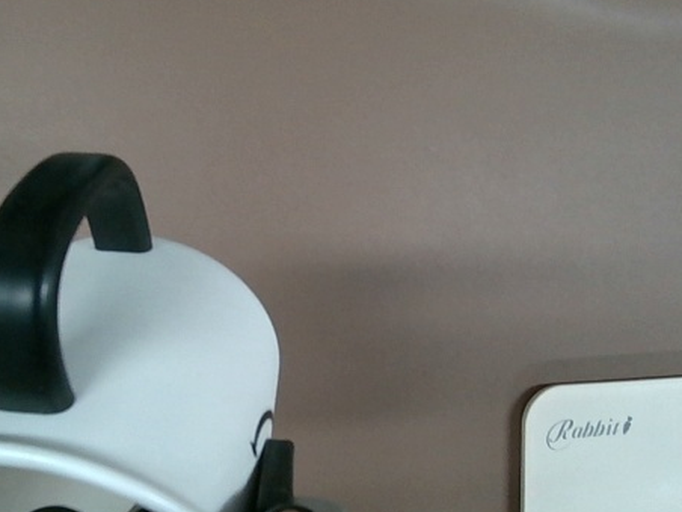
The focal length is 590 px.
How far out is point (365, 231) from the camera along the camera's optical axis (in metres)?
0.491

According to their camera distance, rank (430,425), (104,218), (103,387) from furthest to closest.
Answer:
(430,425) > (104,218) > (103,387)

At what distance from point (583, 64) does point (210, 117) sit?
330 mm

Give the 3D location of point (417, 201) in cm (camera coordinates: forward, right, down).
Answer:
(50.2, 6.3, -4.5)

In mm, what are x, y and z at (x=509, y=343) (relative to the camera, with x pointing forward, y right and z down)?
(528, 147, 78)

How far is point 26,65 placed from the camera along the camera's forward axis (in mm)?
419

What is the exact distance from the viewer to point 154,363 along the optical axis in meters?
0.127

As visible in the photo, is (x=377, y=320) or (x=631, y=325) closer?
(x=377, y=320)

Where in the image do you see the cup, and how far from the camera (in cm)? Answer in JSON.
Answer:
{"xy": [133, 357], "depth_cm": 12.5}

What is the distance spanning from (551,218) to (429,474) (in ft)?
0.818

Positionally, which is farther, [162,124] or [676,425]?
[676,425]

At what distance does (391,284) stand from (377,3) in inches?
9.10

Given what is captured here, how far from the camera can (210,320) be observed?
0.485 ft

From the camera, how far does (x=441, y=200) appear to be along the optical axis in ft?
1.665

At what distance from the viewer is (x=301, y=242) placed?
477 millimetres

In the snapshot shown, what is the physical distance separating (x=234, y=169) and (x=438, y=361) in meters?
0.237

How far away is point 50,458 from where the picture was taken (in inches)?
3.96

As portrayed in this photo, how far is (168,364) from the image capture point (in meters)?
0.129
